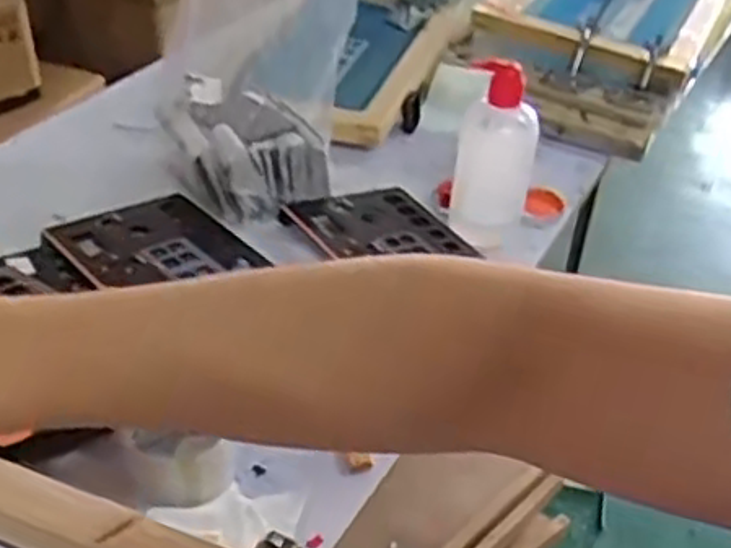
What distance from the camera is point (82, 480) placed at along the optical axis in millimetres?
656

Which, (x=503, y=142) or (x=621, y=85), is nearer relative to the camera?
(x=503, y=142)

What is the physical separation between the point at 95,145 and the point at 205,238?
0.841ft

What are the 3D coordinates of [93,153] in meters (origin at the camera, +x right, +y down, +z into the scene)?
(-0.309, -0.134, 1.110)

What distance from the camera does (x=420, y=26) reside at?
51.24 inches

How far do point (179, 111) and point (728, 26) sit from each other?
1049 mm

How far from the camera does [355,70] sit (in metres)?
1.344

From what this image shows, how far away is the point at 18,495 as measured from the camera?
0.470m

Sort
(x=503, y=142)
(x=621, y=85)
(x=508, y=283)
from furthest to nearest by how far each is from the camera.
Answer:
1. (x=621, y=85)
2. (x=503, y=142)
3. (x=508, y=283)

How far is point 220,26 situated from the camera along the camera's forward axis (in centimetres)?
97.8

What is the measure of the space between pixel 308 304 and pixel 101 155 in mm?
793

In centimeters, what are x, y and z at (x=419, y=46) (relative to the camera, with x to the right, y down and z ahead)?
(7.4, -30.0, 129.3)

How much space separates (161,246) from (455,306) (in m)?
0.577

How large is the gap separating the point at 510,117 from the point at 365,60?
0.470 m

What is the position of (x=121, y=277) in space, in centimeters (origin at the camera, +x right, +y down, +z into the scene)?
(-22.2, 0.5, 87.2)

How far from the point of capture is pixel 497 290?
1.258 ft

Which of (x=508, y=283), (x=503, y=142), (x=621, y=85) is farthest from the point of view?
(x=621, y=85)

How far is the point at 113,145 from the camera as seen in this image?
44.32 inches

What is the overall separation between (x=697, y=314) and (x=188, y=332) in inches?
7.94

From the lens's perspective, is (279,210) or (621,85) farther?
(621,85)

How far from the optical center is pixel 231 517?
0.662m

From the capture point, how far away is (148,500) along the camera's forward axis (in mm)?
669
